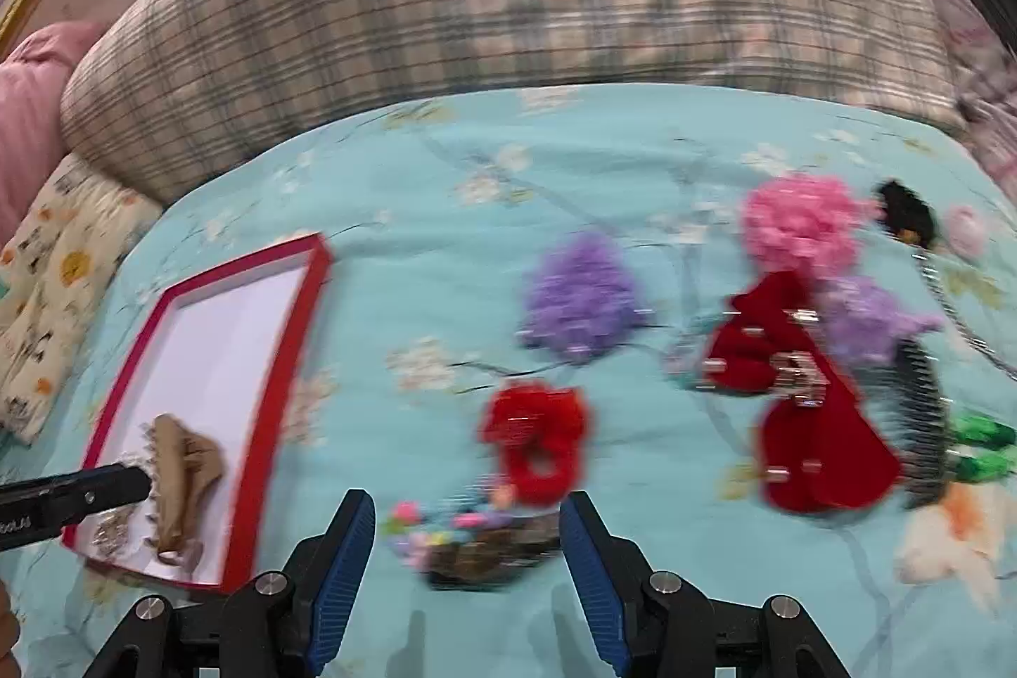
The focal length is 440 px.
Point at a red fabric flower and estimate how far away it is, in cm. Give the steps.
Position in the image: (534, 424)
Endpoints: (522, 503), (540, 381)
Apparent size = √((540 - 522)² + (503 - 381)²) = 123 px
Actual size ≈ 6.1 cm
Distance from the camera = focal length · actual size / apparent size = 440 · 6.1 / 123 = 21.8 cm
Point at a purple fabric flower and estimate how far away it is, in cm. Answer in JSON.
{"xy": [581, 306], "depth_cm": 22.5}
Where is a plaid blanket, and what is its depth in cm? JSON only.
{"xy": [163, 100], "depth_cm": 39.2}
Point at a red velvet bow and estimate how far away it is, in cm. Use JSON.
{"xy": [823, 458], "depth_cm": 13.0}
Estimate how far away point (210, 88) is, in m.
0.390
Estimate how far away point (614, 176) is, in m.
0.299
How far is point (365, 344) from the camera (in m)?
0.285
